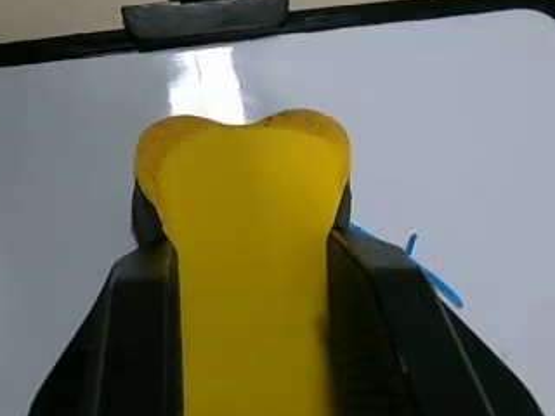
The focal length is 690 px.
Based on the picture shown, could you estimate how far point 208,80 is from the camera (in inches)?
4.80

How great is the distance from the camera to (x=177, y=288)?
8.3 centimetres

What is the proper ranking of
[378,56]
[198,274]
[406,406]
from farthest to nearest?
[378,56]
[198,274]
[406,406]

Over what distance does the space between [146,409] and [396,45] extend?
0.291 ft

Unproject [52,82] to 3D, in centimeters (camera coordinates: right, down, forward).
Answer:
(-4.0, -2.2, 11.7)

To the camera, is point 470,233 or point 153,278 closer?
point 153,278

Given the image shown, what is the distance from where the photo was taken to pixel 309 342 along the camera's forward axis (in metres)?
0.09

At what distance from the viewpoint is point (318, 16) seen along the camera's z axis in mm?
131

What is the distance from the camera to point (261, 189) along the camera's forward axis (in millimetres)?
99

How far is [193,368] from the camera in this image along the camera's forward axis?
88 millimetres

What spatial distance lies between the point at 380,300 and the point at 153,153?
4.1 cm

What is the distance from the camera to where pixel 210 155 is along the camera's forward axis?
0.10 meters

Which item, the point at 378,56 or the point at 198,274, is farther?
the point at 378,56

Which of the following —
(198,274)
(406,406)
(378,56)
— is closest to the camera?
(406,406)

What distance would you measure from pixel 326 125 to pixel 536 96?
4.8cm

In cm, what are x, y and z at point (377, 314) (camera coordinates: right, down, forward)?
(1.0, 1.1, 7.5)

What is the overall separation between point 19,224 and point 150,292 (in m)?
0.04

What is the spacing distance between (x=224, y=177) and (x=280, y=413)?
3.3cm

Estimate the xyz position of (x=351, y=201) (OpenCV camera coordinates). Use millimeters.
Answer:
(11, -1, 109)

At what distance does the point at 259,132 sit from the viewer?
10.2cm

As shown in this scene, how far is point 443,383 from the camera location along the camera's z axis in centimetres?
6.8
